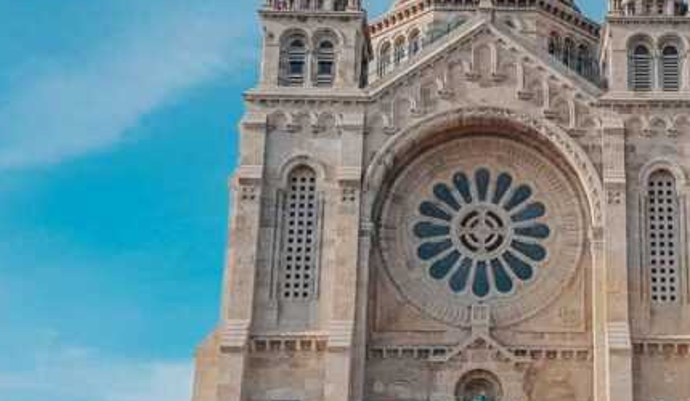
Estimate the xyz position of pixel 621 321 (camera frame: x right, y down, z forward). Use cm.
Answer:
(792, 348, 3634)

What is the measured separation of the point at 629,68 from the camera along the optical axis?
39819 millimetres

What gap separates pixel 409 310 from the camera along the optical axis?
38436 mm

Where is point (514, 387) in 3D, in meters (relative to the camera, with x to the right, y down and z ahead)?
(4.84, 5.36, 36.64)

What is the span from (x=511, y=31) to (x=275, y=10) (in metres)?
7.43

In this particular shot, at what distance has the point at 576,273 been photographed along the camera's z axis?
38233 millimetres

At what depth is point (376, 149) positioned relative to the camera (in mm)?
39236

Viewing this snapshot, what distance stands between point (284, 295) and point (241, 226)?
2.40 metres

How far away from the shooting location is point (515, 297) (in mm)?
38275

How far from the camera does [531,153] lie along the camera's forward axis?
3998 cm

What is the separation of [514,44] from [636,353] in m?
10.4

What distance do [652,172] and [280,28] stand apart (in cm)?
1243

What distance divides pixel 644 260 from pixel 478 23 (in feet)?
30.0

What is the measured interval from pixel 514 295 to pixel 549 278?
3.94ft

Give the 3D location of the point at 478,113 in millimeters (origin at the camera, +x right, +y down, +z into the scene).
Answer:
(4112, -2688, 39316)

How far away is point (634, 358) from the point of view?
3628 centimetres

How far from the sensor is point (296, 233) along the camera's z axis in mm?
38613

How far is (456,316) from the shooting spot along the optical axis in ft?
125
